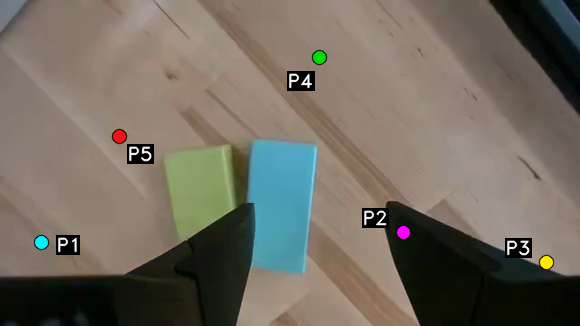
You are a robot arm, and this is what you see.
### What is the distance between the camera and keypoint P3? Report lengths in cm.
14.7 centimetres

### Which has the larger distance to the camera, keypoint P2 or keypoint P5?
keypoint P5

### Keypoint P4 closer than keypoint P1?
yes

